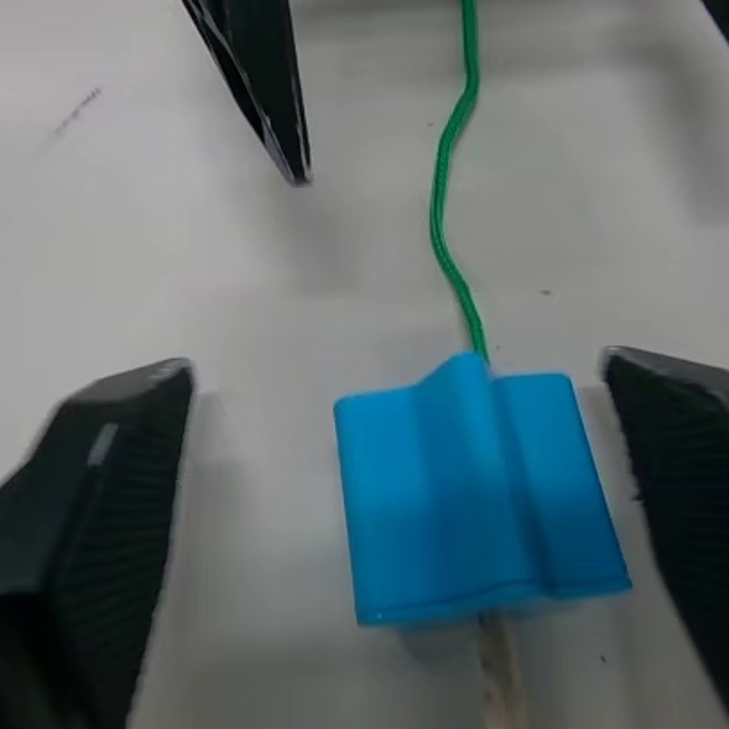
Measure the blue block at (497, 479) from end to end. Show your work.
Real size ≈ 3.3 cm
Edges: (346, 506), (593, 463)
Size in the image = √((593 - 346)² + (506 - 463)²) = 251 px
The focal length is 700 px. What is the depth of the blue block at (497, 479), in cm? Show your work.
Depth = focal length · real size / size in the image = 700 · 3.3 / 251 = 9.2 cm
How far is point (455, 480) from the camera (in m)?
0.088
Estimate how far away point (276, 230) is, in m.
0.127
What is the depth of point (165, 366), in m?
0.104
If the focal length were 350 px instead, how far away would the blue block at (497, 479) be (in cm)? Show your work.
Depth = focal length · real size / size in the image = 350 · 3.3 / 251 = 4.6 cm
